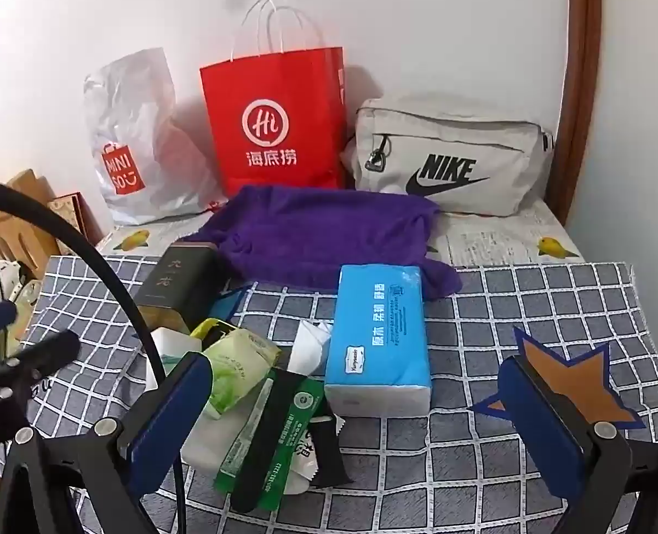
In this picture, how far from the camera is the spot at (423,151) (metres)?
Answer:
0.507 m.
In this picture, how far from the camera is the spot at (299,304) (metres)?
Answer:
0.411 m.
In this picture, how far from the camera is the spot at (322,176) (metres)?
Answer:
0.571 m.
